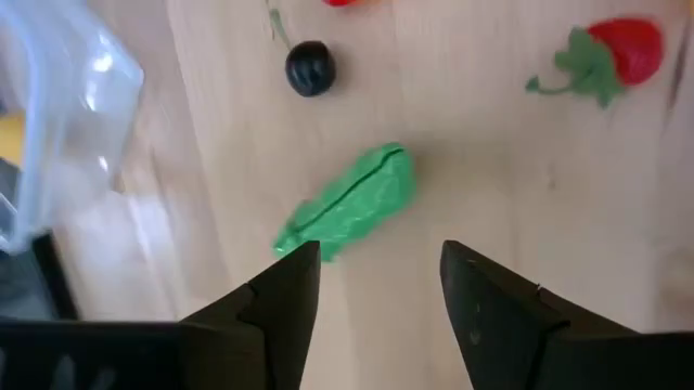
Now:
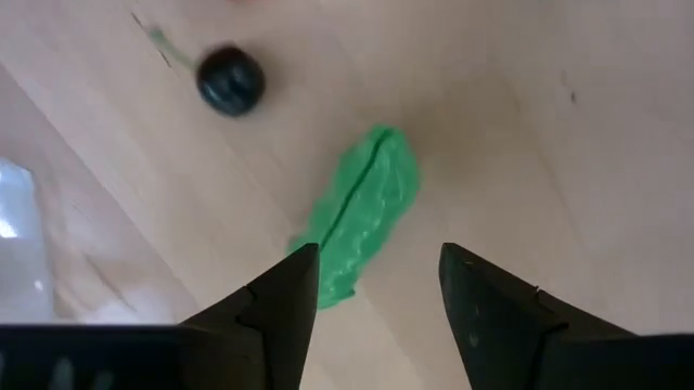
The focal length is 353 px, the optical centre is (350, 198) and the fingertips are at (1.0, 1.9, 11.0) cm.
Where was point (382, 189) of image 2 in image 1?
[382, 190]
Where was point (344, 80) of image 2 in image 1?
[391, 99]
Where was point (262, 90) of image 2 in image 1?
[331, 84]
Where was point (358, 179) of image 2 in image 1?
[365, 175]
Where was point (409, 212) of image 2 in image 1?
[399, 215]
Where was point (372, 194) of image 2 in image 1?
[373, 190]
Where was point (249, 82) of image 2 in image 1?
[324, 74]
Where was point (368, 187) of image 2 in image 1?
[371, 185]
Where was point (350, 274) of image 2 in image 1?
[336, 244]
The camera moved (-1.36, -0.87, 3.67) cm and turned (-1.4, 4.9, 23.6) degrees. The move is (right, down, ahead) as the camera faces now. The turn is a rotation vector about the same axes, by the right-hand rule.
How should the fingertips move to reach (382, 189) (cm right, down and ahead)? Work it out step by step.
Same point in image 1: (382, 190)
Lens distortion: small
Without the rotation = (382, 190) rotated by (1.4, -4.9, -23.6) degrees = (345, 176)
Shift in x = 345 - 382 = -37 px
Pixels from centre = 345 - 350 = -5 px
Depth = (focal length × move right - pixels from centre × move ahead) / shift = (353 × (-1.36) - (-5) × 3.67) / (-37) = (-480.08 - (-18.35)) / (-37) = -461.73 / (-37) = 12.5 cm
Right of the camera = (x - centre x) × depth / focal length = (382 - 350) × 12.5 / 353 = 1.1 cm
Down from the camera = (y - centre y) × depth / focal length = (189 - 198) × 12.5 / 353 = -0.3 cm
From the fingertips = (right, down, depth) - fingertips = (1.1, -0.3, 12.5) - (1.0, 1.9, 11.0) = (0.1, -2.2, 1.5) cm
Would closing now pinch that exact spot? no
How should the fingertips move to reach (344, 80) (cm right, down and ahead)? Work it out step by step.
Same point in image 1: (391, 99)
Lens distortion: small
Without the rotation = (391, 99) rotated by (1.4, -4.9, -23.6) degrees = (317, 88)
Shift in x = 317 - 344 = -27 px
Pixels from centre = 317 - 350 = -33 px
Depth = (focal length × move right - pixels from centre × move ahead) / shift = (353 × (-1.36) - (-33) × 3.67) / (-27) = (-480.08 - (-121.11)) / (-27) = -358.97 / (-27) = 13.3 cm
Right of the camera = (x - centre x) × depth / focal length = (344 - 350) × 13.3 / 353 = -0.2 cm
Down from the camera = (y - centre y) × depth / focal length = (80 - 198) × 13.3 / 353 = -4.4 cm
From the fingertips = (right, down, depth) - fingertips = (-0.2, -4.4, 13.3) - (1.0, 1.9, 11.0) = (-1.2, -6.3, 2.3) cm
Would closing now pinch that exact spot? no
